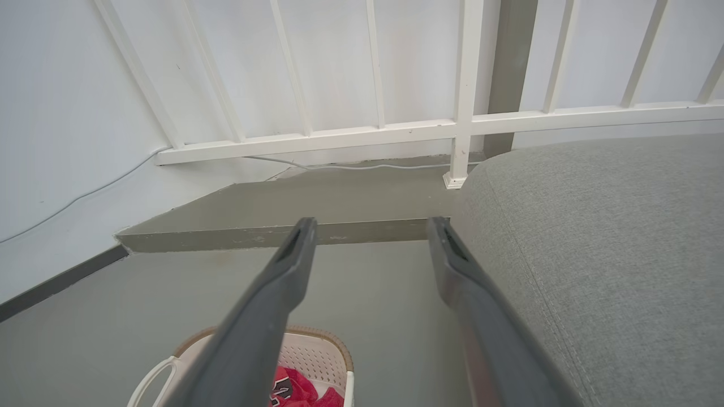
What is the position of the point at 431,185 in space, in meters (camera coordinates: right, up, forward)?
(0.204, 0.051, 0.796)

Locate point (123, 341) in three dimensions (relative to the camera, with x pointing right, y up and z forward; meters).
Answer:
(-0.534, -0.311, 0.599)

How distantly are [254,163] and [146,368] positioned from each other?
0.655m

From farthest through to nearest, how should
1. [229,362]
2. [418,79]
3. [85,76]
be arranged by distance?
[418,79], [85,76], [229,362]

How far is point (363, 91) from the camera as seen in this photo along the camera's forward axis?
0.893 meters

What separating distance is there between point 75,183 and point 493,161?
38.45 inches

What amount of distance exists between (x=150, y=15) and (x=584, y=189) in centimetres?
95.7

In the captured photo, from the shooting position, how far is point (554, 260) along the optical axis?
0.239 m

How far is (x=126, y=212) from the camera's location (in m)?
0.794

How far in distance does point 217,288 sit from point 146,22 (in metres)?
0.685

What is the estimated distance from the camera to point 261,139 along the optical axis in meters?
0.758

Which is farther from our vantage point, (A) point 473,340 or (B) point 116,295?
(B) point 116,295

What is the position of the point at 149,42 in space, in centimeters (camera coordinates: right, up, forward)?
(-53.6, 40.9, 67.7)

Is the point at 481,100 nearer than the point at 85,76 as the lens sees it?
No

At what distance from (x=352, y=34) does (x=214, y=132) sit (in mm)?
515

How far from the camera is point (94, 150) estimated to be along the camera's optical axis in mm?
689

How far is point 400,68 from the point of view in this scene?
0.842 meters

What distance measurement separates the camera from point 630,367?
0.162 meters

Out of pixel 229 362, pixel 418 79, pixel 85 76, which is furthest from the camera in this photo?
pixel 418 79

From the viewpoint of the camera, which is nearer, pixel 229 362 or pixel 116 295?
pixel 229 362

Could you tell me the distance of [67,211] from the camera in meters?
0.699

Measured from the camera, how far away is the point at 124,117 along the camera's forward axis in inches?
27.68

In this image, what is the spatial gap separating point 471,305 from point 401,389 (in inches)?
18.88
